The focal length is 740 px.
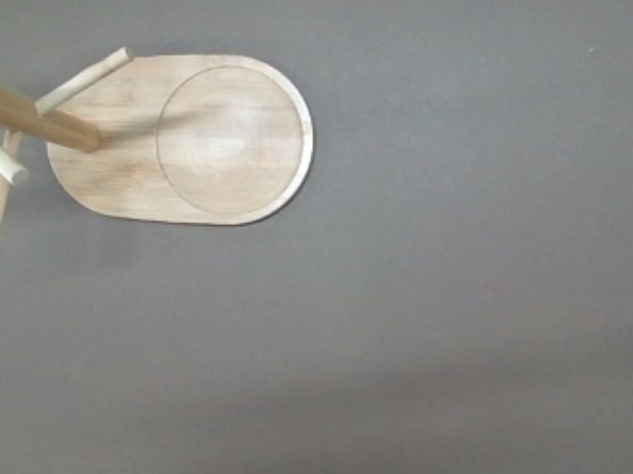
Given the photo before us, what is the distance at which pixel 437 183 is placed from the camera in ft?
1.97

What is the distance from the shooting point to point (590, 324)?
59.5 centimetres

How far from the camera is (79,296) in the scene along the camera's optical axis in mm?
617

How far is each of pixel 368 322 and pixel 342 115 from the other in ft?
0.56

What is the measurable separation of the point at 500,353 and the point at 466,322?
0.124ft

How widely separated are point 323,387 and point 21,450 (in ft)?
0.87

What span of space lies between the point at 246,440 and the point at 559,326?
10.79 inches

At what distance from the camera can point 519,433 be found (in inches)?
23.58

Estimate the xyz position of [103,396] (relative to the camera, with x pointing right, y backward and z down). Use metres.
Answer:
(-0.179, -0.616, 0.136)

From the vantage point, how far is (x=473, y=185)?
600mm

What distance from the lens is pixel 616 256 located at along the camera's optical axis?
0.59m

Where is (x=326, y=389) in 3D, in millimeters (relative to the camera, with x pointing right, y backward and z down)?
(9, -607, 127)

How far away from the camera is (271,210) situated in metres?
0.60

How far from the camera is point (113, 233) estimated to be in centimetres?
61.5

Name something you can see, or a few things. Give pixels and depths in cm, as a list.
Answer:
- rack [81, 126]: 56.3 cm
